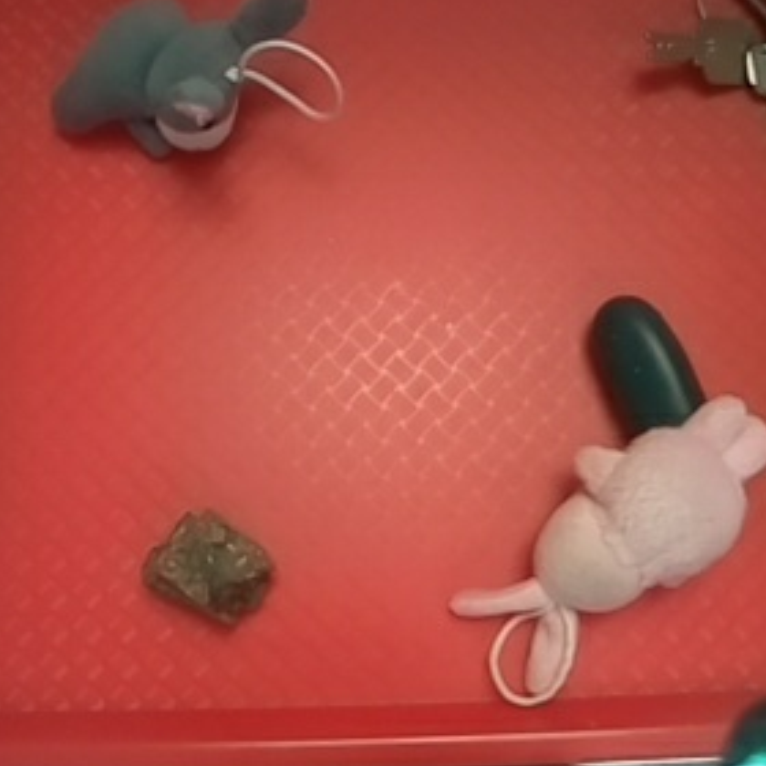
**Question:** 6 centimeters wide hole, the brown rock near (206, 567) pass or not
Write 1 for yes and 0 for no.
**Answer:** 1

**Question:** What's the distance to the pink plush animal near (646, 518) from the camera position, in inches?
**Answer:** 10.7 inches

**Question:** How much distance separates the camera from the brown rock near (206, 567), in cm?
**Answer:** 28.4 centimeters

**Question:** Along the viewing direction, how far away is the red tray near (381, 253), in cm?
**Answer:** 30.1 centimeters

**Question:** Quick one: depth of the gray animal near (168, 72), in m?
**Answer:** 0.285 meters

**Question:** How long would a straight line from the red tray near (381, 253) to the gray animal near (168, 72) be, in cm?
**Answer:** 8.9 centimeters

